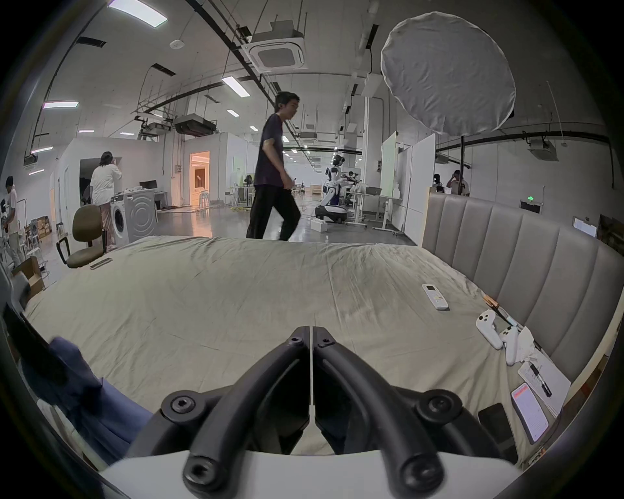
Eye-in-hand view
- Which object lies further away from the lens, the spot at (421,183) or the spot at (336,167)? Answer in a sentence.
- The spot at (336,167) is further away.
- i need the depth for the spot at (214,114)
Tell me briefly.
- Approximately 17.4 feet.
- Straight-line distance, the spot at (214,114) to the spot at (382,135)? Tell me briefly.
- Best guess: 20.8 feet.
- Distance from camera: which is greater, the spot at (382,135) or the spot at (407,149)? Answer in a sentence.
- The spot at (382,135), it's more distant.
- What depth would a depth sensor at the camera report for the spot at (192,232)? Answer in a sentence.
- It's 10.4 feet away.
